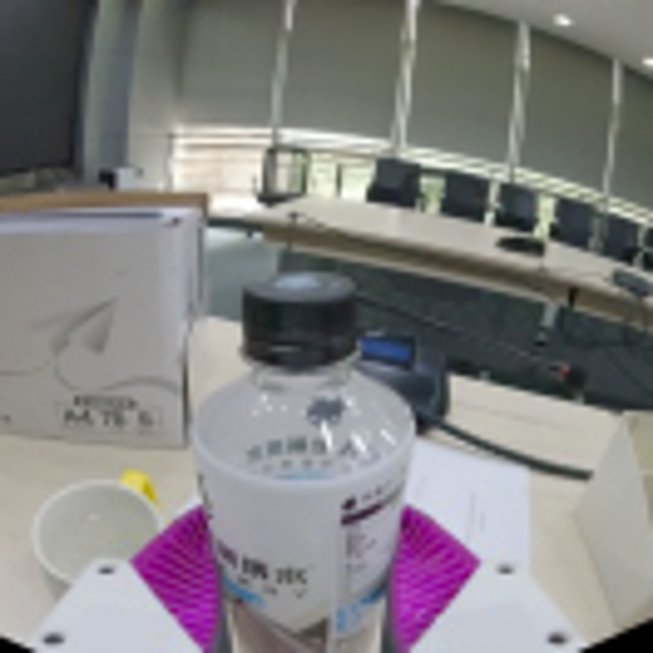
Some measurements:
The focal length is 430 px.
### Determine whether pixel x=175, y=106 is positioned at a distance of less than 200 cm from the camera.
no

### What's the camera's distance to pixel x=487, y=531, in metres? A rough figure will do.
It's roughly 0.34 m from the lens.

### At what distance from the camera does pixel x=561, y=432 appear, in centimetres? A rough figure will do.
About 49 cm from the camera.

